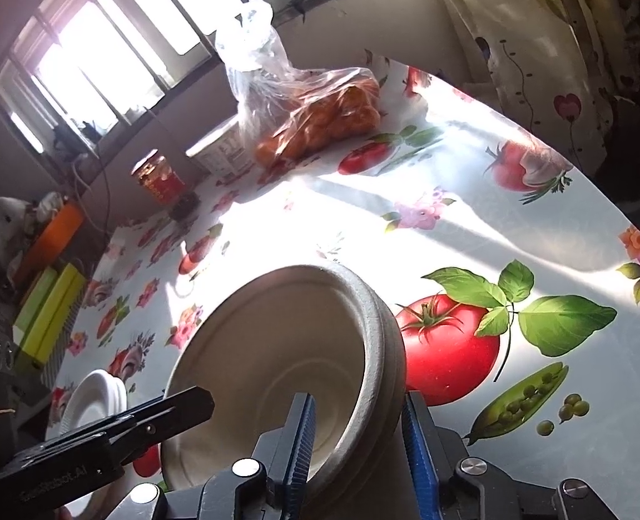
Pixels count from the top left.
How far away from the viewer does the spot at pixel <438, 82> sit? 35.2 cm
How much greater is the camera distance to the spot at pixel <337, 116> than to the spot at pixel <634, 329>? 31.2 cm
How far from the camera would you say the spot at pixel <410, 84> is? 42.5 cm
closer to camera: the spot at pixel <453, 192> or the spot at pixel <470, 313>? The spot at pixel <470, 313>
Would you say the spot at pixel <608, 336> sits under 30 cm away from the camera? Yep
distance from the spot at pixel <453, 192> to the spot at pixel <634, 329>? 16.7 cm
